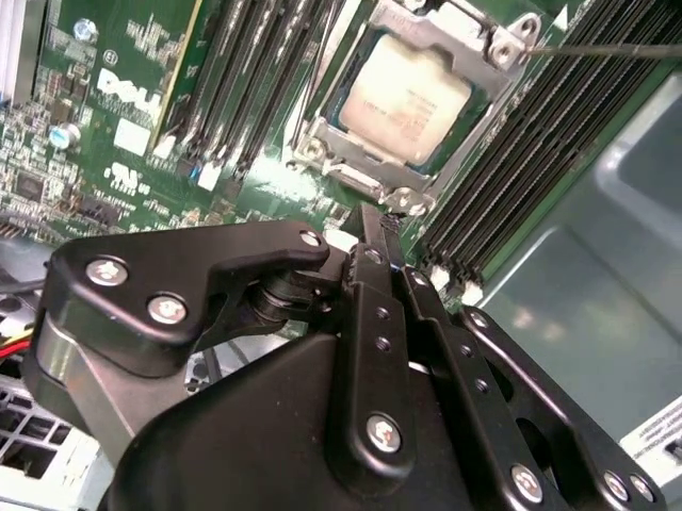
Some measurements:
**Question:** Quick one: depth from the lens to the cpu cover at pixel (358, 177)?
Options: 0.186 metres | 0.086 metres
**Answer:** 0.186 metres

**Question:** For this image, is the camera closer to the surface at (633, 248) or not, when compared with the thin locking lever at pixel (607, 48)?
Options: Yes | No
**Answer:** No

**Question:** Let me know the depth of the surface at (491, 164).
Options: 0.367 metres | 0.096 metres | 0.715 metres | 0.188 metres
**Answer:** 0.188 metres

